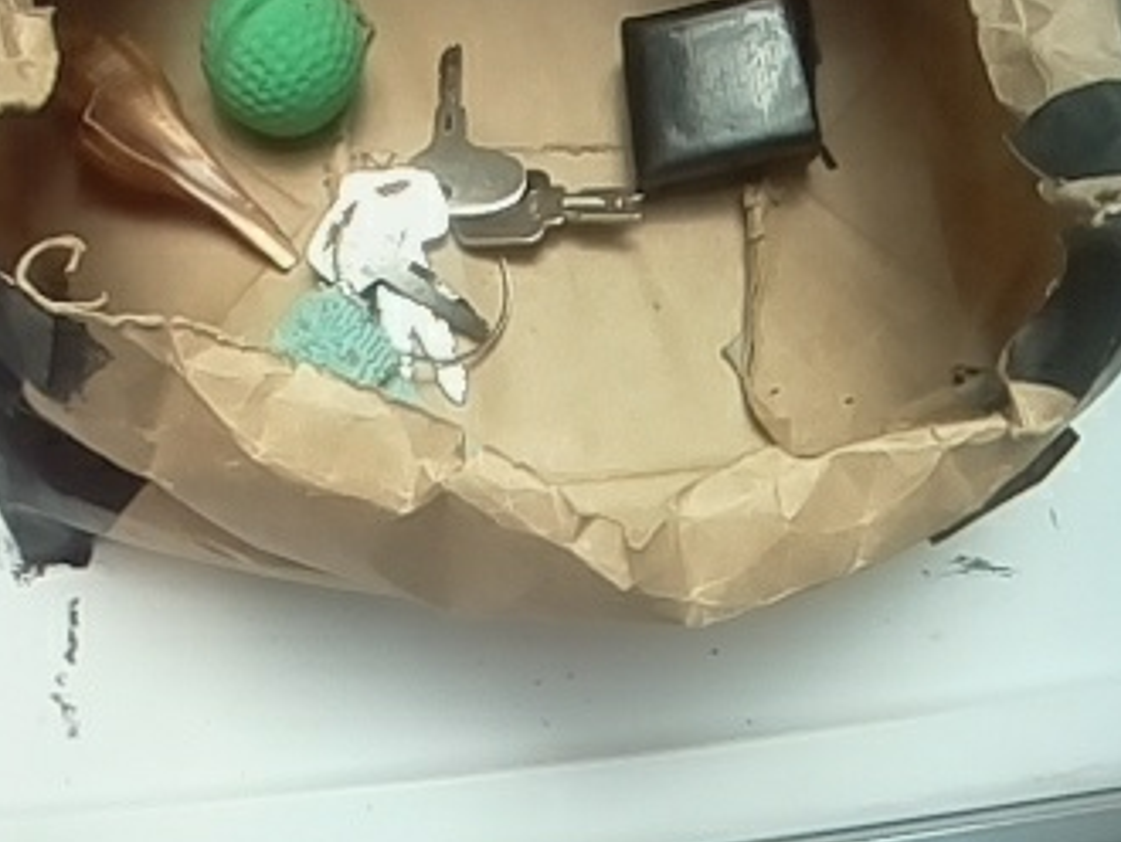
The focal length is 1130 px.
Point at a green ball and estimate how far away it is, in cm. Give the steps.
Pixel: (283, 28)
Edges: (205, 36), (358, 67)
Size in the image = √((358 - 205)² + (67 - 36)²) = 156 px
Physical size ≈ 3.9 cm
Depth = focal length · physical size / size in the image = 1130 · 3.9 / 156 = 28.2 cm
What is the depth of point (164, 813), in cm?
29.0
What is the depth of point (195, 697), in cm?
29.3
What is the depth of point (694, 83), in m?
0.282
